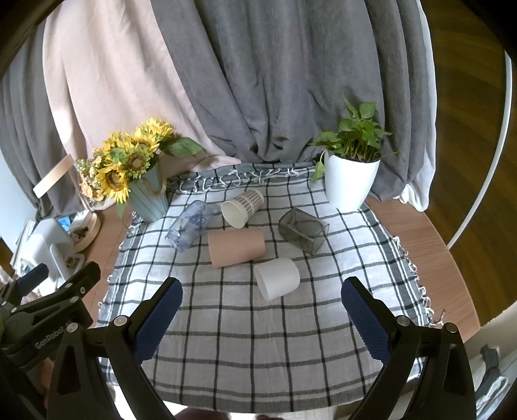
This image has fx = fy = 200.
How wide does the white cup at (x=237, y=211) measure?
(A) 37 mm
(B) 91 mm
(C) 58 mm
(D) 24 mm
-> (C) 58 mm
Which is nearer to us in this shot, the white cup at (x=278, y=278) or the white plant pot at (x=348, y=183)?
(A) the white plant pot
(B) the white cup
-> (B) the white cup
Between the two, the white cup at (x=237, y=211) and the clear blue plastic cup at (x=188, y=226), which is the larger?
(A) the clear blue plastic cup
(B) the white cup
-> (A) the clear blue plastic cup
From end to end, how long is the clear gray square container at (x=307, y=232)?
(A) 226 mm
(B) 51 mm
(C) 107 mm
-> (C) 107 mm
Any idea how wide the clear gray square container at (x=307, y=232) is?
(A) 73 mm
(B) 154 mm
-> (A) 73 mm
